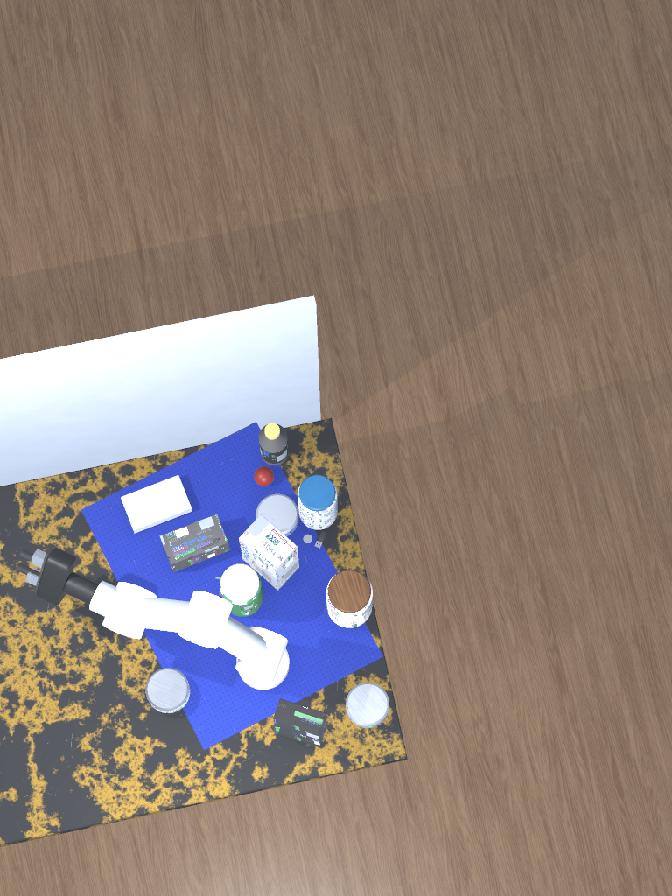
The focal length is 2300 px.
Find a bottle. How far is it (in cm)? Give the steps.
Position in the image: (273, 444)
Endpoints: (260, 445), (287, 443)
Span in the image = √((287 - 260)² + (445 - 443)²) = 27 px
True span ≈ 5.3 cm
Depth = focal length · true span / span in the image = 2300 · 5.3 / 27 = 451.5 cm
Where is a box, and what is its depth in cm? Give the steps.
Position in the image: (157, 504)
Endpoints: (128, 515), (184, 493)
Span in the image = √((184 - 128)² + (515 - 493)²) = 60 px
True span ≈ 12.0 cm
Depth = focal length · true span / span in the image = 2300 · 12.0 / 60 = 460.0 cm
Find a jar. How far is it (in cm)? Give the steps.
Position in the image: (349, 598)
Endpoints: (326, 598), (372, 598)
Span in the image = 372 - 326 = 46 px
True span ≈ 8.7 cm
Depth = focal length · true span / span in the image = 2300 · 8.7 / 46 = 435.0 cm
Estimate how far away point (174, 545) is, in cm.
450.8
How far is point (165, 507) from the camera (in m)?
4.573
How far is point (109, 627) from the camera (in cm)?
432.7
